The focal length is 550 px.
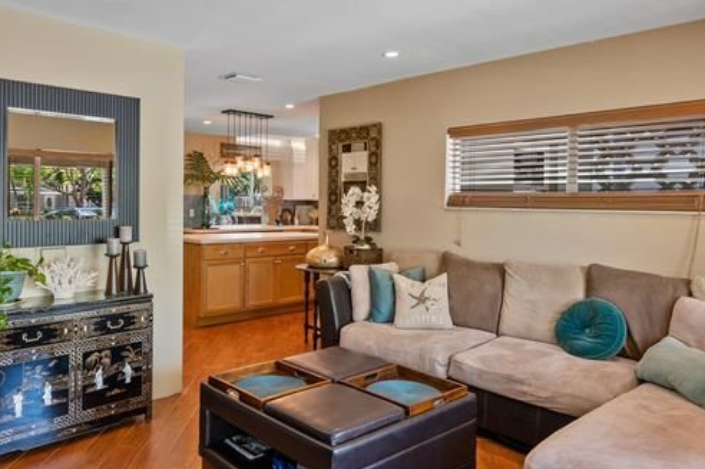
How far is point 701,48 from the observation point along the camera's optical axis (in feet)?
11.0

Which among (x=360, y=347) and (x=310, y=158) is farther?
(x=310, y=158)

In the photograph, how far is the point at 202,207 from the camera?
322 inches

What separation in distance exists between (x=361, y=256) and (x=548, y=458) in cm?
284

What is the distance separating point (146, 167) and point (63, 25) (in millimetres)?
994

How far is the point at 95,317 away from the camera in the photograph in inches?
119

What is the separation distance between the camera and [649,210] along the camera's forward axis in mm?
3589

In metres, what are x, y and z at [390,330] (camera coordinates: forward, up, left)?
(3.85, -0.65, -0.24)

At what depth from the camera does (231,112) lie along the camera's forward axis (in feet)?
21.0

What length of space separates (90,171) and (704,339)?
11.5ft

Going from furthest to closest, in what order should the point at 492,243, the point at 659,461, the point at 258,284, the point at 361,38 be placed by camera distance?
the point at 258,284 → the point at 492,243 → the point at 361,38 → the point at 659,461

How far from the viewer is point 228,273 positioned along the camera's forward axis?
5.83 metres

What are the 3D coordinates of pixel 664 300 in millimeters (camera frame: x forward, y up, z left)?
(3322, -359, -1731)

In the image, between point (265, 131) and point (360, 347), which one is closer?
point (360, 347)

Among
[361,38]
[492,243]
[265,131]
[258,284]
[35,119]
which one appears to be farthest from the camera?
[265,131]

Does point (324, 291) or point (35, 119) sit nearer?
point (35, 119)

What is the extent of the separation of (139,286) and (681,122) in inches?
135

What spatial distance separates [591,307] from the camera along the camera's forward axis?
346 centimetres

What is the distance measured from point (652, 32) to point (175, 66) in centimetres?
305

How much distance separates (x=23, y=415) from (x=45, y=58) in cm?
199

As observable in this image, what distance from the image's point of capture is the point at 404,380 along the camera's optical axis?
2.90 m

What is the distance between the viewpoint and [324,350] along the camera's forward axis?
3.31m

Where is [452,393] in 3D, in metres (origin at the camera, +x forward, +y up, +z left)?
(2.68, -0.74, -0.45)
